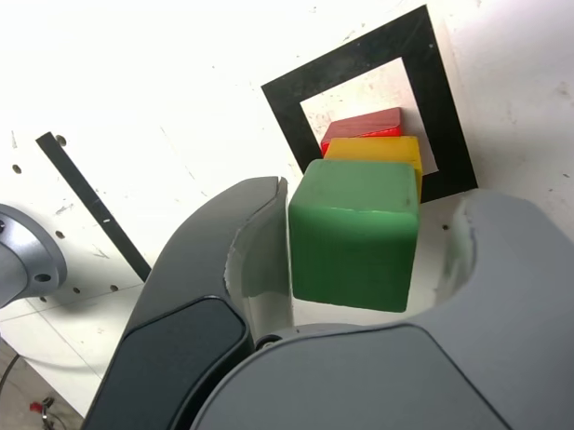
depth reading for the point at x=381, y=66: 0.198 metres.
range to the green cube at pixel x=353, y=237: 0.110 metres.
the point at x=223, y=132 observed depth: 0.240 metres.
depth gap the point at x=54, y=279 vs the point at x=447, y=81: 0.154 metres.
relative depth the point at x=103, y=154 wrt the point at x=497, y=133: 0.072 metres.
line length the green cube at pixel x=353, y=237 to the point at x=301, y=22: 0.141 metres.
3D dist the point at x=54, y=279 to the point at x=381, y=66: 0.347 metres.
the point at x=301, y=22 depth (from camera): 0.196 metres.
